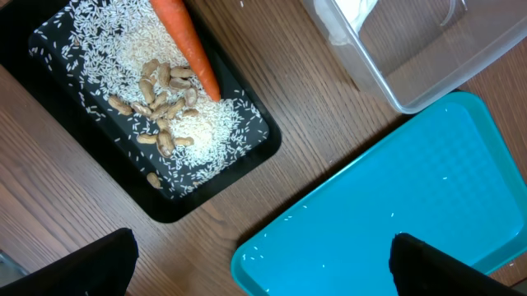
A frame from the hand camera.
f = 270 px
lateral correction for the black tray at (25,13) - left
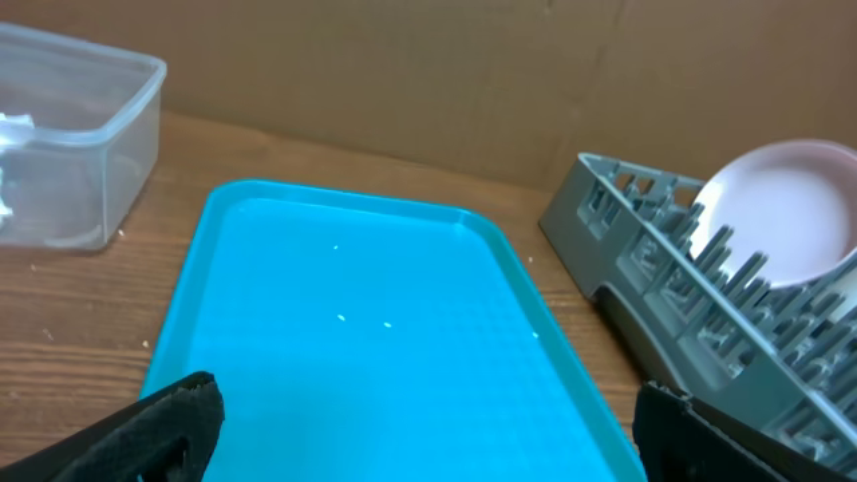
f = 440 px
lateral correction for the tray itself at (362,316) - left
